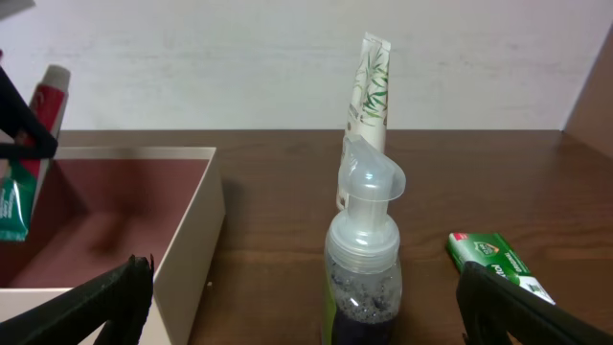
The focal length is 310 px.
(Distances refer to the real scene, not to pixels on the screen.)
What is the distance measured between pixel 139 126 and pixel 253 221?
381 mm

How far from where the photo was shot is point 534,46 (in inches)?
21.48

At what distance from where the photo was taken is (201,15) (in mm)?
509

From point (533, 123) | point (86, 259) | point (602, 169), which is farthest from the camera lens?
point (533, 123)

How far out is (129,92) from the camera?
0.574m

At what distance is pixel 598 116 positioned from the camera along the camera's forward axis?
1.813 ft

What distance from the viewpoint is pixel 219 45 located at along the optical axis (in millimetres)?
534

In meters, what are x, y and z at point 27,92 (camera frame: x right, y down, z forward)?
(-0.512, -0.145, 0.570)

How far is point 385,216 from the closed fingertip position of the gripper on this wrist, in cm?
8.4

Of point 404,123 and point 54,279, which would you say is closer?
point 54,279

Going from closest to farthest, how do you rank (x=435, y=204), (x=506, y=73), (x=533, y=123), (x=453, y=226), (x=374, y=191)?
(x=374, y=191), (x=453, y=226), (x=435, y=204), (x=506, y=73), (x=533, y=123)

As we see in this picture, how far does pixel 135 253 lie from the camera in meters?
0.328

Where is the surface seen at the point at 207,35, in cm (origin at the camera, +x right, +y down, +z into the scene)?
(-16.3, -22.9, 52.5)

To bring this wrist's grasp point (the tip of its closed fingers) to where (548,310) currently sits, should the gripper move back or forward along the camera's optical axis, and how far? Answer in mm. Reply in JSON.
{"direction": "back", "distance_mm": 30}

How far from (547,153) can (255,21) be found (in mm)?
552

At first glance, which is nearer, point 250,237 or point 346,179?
point 346,179

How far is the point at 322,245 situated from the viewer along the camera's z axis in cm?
34.4

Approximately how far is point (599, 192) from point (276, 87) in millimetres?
522

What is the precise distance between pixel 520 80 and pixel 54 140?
705 millimetres

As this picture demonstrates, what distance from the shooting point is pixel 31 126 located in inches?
8.82

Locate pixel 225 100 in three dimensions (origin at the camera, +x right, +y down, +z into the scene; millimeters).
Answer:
(-147, -134, 586)

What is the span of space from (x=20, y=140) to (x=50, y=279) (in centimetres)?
14.8

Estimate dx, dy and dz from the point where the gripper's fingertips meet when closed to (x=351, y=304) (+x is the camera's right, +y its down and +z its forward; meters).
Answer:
(0.026, 0.037, 0.072)

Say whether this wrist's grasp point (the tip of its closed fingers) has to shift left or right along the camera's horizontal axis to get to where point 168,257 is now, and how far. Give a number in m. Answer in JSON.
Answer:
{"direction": "left", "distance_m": 0.090}

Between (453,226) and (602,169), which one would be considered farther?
(602,169)

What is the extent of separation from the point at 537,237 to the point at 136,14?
2.157 feet

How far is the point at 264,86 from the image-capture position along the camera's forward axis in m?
0.574
